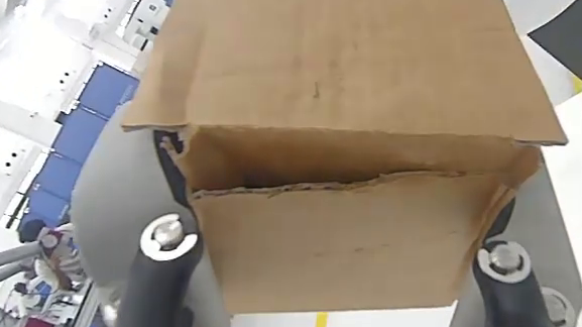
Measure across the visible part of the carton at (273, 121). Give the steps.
True size ≈ 8.7 cm
Edge pixels: (121, 127), (554, 111)
Size in pixels = √((554 - 121)² + (127 - 111)²) = 433 px
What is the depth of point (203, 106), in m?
0.096
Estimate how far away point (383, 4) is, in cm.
12.1
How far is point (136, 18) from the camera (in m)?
4.664
